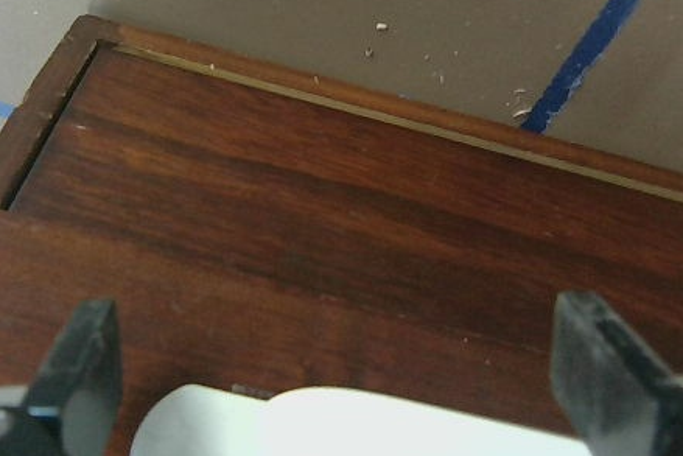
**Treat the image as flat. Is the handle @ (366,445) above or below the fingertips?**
In the image, the handle @ (366,445) is below the fingertips.

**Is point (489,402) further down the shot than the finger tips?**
Yes.

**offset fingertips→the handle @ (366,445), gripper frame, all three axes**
0.9 cm to the right, 4.8 cm down and 1.7 cm forward in the hand's frame.

